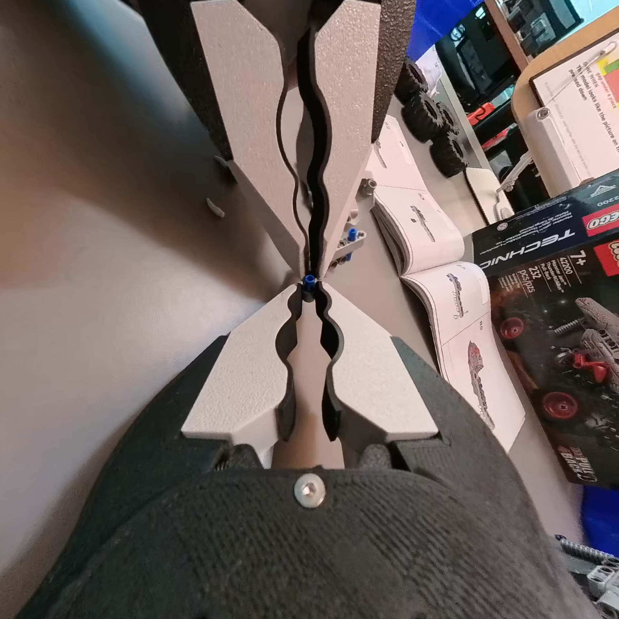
The nearer to the camera, of the small blue pin seen at column 308, row 284 and the light grey beam seen at column 350, row 246, is the small blue pin.
The point at column 460, row 479 and the light grey beam seen at column 350, row 246 sit about 14 centimeters from each other.
The point at column 408, row 540 is at a depth of 4 centimeters.
The distance from the camera to the point at column 604, row 89 is 30 centimeters.
